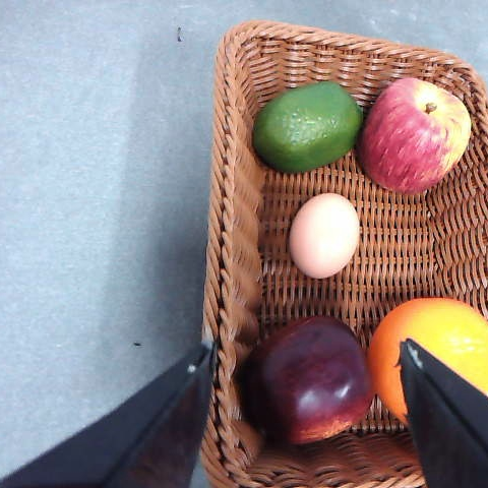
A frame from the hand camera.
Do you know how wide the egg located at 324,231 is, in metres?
0.04 metres
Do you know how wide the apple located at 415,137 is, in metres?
0.07 metres
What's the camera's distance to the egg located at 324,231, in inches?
11 inches
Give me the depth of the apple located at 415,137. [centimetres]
29 centimetres
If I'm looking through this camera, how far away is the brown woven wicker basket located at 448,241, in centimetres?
33 centimetres
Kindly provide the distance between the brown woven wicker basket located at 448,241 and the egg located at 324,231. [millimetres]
103 millimetres
